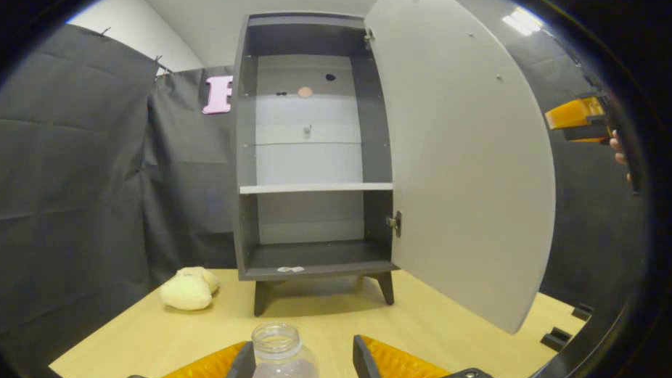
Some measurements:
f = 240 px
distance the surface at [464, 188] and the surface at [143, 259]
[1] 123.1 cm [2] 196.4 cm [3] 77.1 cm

[1] 123.1 cm

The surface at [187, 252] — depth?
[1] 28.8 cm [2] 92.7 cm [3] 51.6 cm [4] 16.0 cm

[2] 92.7 cm

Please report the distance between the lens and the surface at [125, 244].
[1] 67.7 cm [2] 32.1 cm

[1] 67.7 cm

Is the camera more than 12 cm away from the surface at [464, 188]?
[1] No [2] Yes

[2] Yes

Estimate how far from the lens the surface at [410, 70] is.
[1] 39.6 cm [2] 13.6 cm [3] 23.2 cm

[1] 39.6 cm

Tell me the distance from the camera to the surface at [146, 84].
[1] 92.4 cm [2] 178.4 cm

[1] 92.4 cm

